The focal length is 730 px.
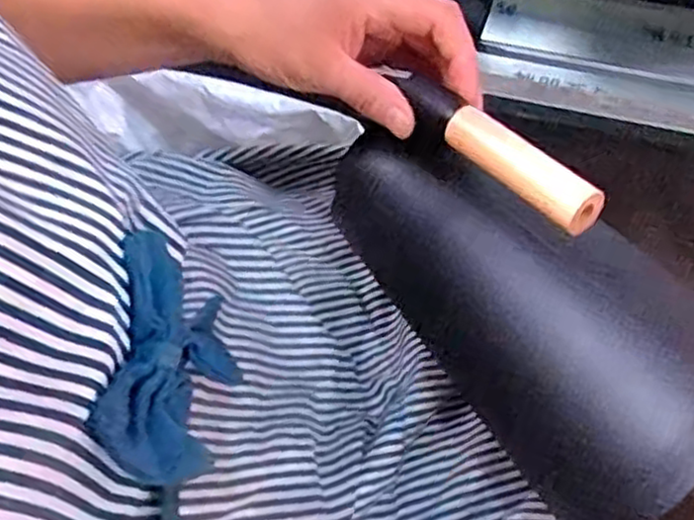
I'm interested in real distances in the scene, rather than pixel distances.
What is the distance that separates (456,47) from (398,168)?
0.085 meters

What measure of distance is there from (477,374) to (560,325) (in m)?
0.066

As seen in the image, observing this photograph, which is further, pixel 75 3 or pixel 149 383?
pixel 75 3

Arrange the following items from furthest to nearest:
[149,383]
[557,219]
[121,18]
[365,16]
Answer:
[121,18] > [365,16] > [557,219] > [149,383]

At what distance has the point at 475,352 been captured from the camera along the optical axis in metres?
0.409

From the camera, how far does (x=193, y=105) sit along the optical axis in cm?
83.9

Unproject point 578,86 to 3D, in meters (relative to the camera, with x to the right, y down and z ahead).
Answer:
(0.292, -0.218, 0.886)

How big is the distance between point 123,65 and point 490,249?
0.235 metres

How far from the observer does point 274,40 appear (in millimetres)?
370

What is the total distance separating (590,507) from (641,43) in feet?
2.845

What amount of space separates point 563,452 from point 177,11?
301 millimetres

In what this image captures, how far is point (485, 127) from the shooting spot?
33.8cm

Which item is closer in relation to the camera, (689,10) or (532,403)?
(532,403)

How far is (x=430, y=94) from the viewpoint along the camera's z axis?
359mm

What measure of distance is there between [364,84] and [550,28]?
866 millimetres

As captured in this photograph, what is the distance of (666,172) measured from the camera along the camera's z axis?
70.8cm

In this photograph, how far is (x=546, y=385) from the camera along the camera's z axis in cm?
37.2

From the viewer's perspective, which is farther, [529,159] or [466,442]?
[466,442]

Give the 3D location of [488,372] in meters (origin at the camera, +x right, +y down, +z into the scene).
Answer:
(0.079, 0.062, 0.403)

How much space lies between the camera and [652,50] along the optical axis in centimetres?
102.8

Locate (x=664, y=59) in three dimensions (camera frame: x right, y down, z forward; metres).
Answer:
(0.475, -0.299, 1.034)

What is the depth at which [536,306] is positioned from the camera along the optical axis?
37.1 cm

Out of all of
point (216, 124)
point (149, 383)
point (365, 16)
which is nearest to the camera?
point (149, 383)
